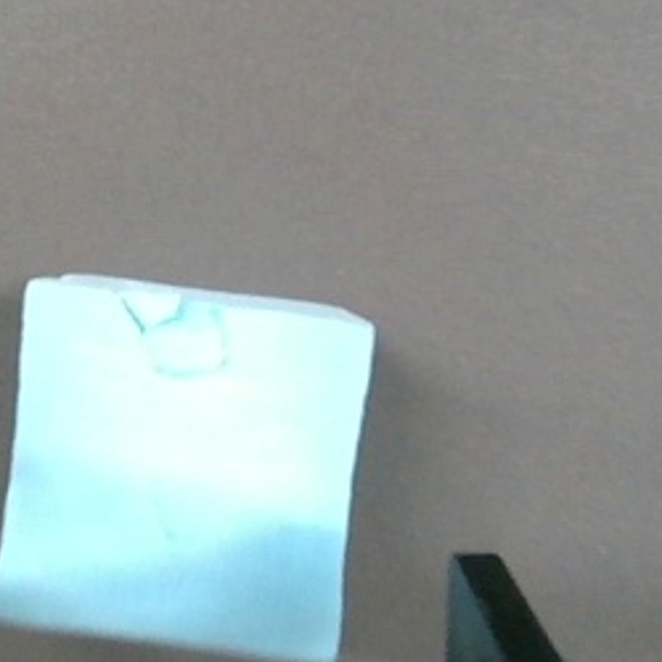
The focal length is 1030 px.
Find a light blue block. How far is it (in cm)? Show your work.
Location: (178, 501)
Endpoints: (15, 448), (349, 487)
Size in the image = √((349 - 15)² + (487 - 448)²) = 336 px
Actual size ≈ 6.1 cm
Depth = focal length × actual size / size in the image = 1030 × 6.1 / 336 = 18.7 cm
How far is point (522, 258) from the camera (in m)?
0.231
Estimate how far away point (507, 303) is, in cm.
23.1
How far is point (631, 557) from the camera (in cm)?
23.0
